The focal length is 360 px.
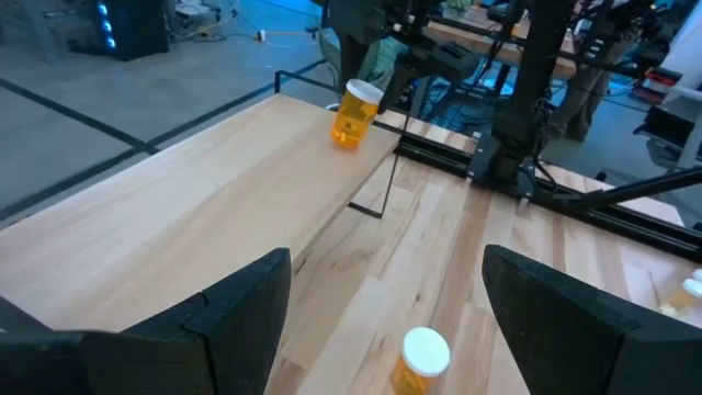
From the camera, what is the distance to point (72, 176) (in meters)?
1.736

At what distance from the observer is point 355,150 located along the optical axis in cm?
42.9

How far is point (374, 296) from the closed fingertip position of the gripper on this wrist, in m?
0.351

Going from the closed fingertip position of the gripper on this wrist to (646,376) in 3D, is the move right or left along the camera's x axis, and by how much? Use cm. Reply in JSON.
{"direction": "right", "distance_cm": 3.5}

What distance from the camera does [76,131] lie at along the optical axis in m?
2.031

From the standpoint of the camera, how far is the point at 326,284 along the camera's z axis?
0.450 metres

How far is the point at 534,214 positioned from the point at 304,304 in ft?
1.494

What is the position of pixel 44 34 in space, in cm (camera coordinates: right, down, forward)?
(-226.9, -121.8, 257.5)

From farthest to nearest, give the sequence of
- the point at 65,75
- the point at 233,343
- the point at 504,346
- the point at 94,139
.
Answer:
1. the point at 65,75
2. the point at 94,139
3. the point at 504,346
4. the point at 233,343

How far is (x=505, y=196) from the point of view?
67.2 cm

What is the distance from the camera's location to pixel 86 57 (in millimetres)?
2801

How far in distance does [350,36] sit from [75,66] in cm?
324.8

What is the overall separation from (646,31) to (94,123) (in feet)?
9.555

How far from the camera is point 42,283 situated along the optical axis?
23.1cm

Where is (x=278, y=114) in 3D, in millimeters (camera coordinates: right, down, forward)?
(-101, -114, 470)

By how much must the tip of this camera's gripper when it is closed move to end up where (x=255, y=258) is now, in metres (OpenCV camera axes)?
(-0.088, 0.026, 0.168)

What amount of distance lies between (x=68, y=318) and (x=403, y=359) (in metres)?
0.258

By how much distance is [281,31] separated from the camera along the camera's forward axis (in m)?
4.021

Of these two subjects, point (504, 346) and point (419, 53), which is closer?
point (419, 53)

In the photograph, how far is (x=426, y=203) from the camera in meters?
0.618

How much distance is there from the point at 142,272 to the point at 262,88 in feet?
9.357

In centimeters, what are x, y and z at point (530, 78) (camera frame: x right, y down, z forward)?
(26.8, -18.7, 53.8)

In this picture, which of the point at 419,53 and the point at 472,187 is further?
the point at 472,187

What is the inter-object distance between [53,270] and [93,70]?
3.167 meters

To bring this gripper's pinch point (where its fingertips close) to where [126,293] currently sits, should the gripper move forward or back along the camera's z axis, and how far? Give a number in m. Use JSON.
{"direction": "forward", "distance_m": 0.126}

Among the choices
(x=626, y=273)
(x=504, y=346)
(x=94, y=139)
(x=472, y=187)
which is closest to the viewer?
(x=504, y=346)

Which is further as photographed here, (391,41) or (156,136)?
(156,136)
